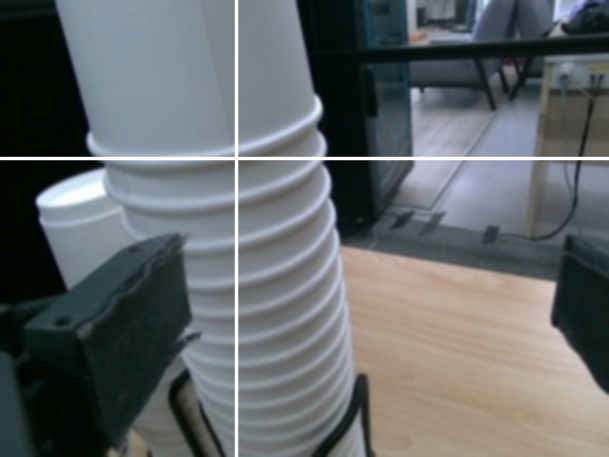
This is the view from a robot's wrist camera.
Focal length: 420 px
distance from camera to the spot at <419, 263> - 53 centimetres
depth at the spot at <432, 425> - 34 centimetres
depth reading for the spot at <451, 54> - 106 centimetres
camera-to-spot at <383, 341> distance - 43 centimetres
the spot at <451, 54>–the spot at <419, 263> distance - 77 centimetres
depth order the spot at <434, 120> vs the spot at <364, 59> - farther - the spot at <434, 120>
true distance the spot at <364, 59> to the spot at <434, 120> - 205 centimetres
